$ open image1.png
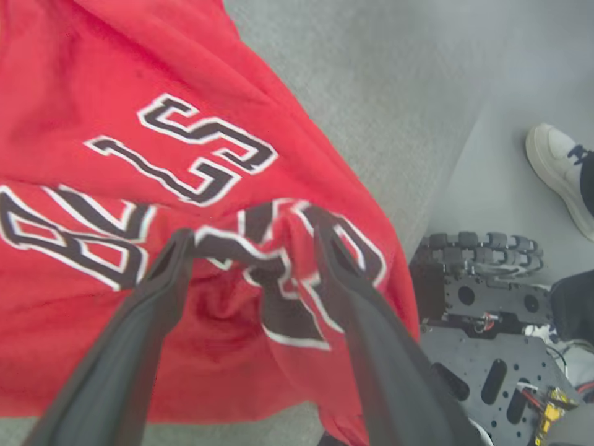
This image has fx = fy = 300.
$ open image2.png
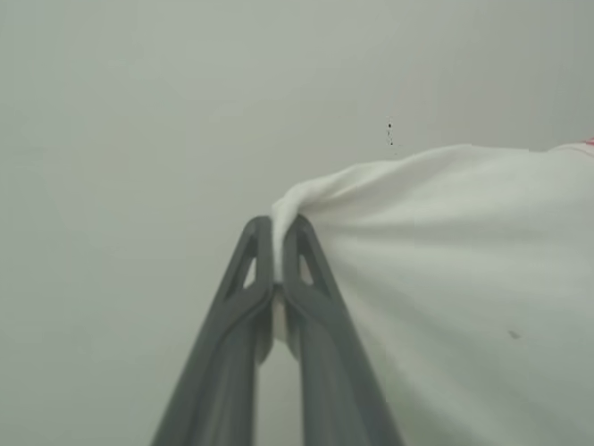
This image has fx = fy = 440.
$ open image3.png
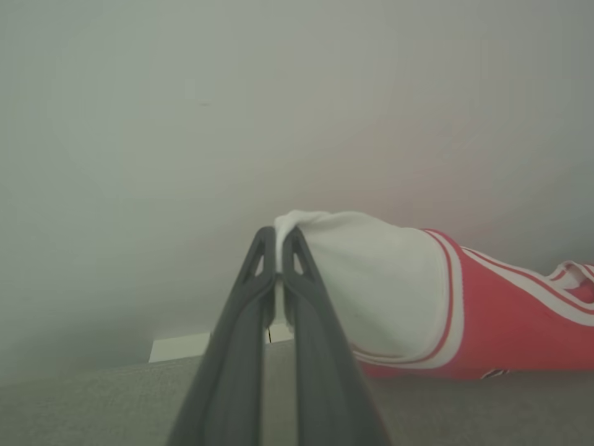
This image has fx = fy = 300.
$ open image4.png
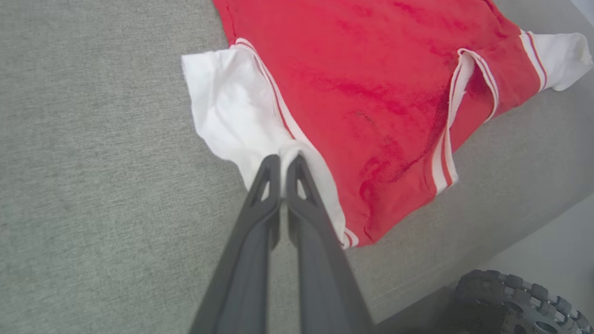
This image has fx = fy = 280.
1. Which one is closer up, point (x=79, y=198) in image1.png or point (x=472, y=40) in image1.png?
Point (x=79, y=198) in image1.png
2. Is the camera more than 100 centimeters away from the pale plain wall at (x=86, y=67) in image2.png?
No
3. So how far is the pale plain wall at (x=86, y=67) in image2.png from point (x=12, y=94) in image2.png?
Approx. 10.8 centimeters
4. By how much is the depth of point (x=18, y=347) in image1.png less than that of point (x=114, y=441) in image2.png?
50.9 centimeters
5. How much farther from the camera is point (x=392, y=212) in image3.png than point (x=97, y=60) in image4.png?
18.3 centimeters
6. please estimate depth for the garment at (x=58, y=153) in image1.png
Approx. 12.6 centimeters
